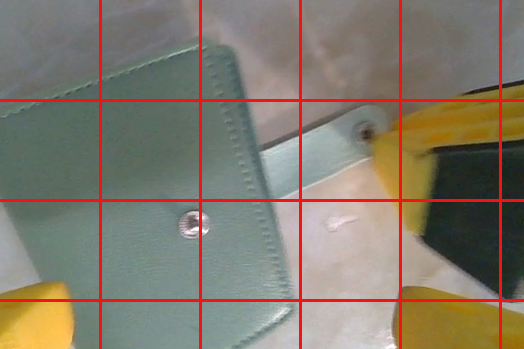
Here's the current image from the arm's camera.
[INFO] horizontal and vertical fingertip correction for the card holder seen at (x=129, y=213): 0.030 meters left, 0.003 meters up
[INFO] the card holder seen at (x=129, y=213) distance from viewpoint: 0.121 meters
